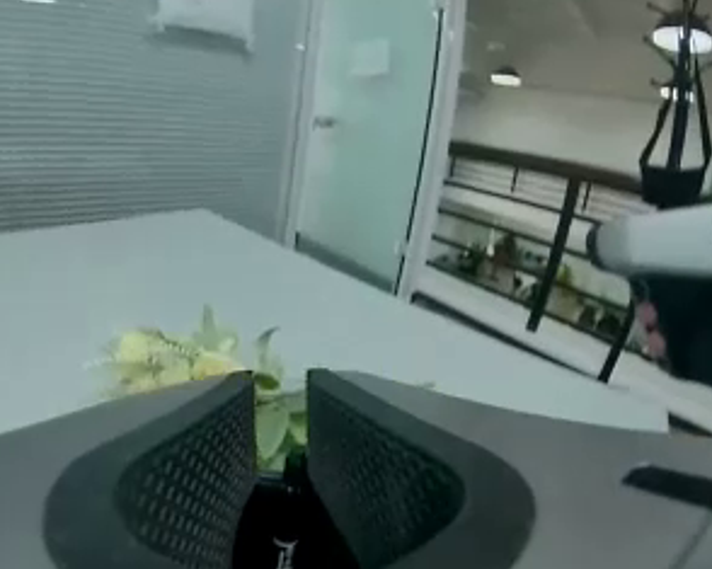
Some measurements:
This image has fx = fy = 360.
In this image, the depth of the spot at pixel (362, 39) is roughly 187.2 centimeters.
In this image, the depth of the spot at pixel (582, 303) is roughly 198.9 centimeters.
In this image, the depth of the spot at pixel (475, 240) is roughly 245.8 centimeters.
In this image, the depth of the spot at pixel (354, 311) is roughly 57.1 centimeters.
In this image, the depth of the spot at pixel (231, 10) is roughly 86.6 centimeters.
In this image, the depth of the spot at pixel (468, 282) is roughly 247.8 centimeters.
